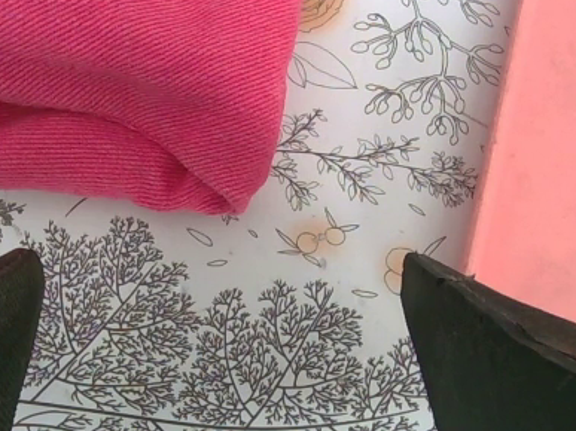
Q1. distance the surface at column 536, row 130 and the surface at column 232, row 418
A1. About 13.4 cm.

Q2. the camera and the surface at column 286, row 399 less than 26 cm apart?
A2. Yes.

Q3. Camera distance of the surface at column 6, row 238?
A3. About 16.9 cm.

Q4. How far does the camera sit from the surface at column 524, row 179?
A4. About 19.7 cm.

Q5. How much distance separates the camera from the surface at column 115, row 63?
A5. About 14.7 cm.

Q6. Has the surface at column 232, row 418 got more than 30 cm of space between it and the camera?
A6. No.

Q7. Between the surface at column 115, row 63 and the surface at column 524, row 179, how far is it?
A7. About 13.3 cm.

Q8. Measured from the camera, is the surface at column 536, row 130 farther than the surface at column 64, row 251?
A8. Yes.

